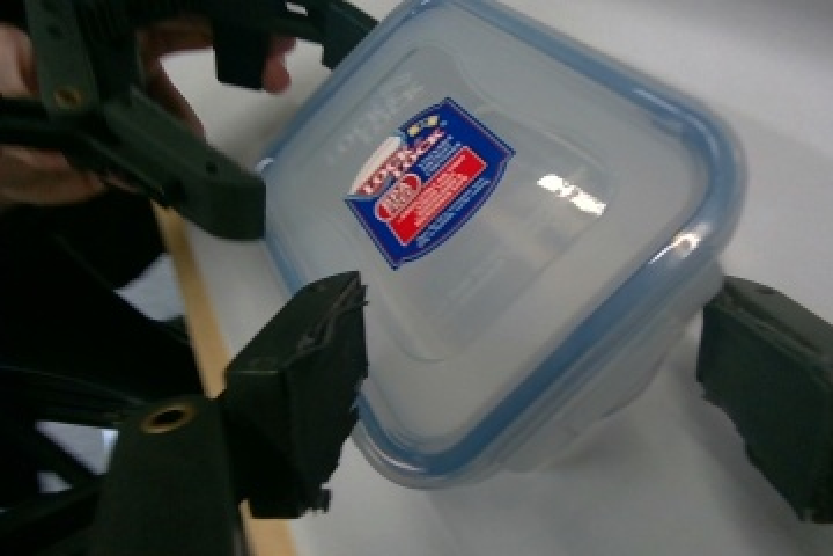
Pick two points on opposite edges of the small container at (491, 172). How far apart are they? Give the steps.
Real size ≈ 12.4 cm
Opposite edges: (310, 103), (648, 377)
Size in pixels = √((648 − 310)² + (377 − 103)²) = 435 px
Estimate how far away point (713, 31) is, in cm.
15.9
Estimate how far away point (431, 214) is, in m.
0.111
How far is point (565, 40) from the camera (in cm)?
11.6
